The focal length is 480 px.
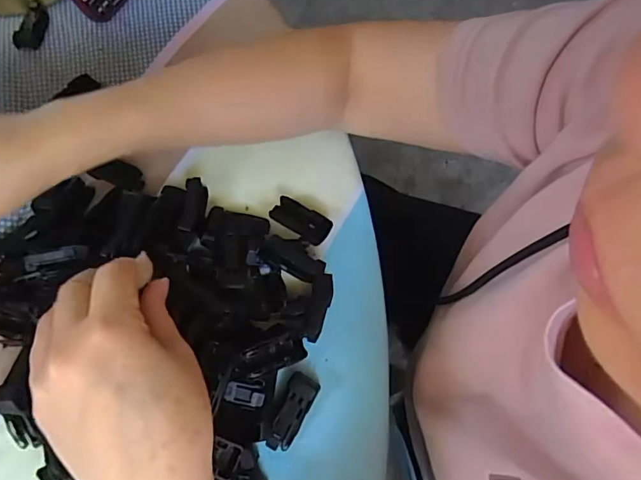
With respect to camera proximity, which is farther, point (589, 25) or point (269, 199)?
point (269, 199)

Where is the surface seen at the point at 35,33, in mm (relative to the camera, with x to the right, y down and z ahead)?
(-272, -197, 443)

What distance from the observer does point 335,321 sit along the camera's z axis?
34.8 cm

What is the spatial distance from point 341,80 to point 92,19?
0.283 metres

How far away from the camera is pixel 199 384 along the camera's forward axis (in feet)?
0.730

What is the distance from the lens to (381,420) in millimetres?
339

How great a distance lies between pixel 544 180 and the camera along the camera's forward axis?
0.262m

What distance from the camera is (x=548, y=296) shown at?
24.7cm

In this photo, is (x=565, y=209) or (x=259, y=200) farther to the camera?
(x=259, y=200)

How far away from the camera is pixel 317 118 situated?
341 millimetres

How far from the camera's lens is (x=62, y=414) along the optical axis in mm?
197

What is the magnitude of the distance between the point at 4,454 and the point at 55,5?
40.5 centimetres

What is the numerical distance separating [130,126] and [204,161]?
100 mm

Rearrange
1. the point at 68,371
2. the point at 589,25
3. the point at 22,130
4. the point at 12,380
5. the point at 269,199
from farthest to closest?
1. the point at 269,199
2. the point at 12,380
3. the point at 22,130
4. the point at 589,25
5. the point at 68,371

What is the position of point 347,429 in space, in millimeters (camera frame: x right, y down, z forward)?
(17, 126, 330)

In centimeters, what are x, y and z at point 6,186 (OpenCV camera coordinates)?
(-17.4, -3.0, 25.9)

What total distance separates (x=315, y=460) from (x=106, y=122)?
24.6cm

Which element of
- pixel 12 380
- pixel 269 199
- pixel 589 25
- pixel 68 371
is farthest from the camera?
pixel 269 199

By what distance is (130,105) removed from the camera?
275 millimetres

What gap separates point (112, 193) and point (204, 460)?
9.25 inches

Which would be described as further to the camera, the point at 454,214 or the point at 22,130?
the point at 454,214

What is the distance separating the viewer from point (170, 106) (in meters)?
0.288

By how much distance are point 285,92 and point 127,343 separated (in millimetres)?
193
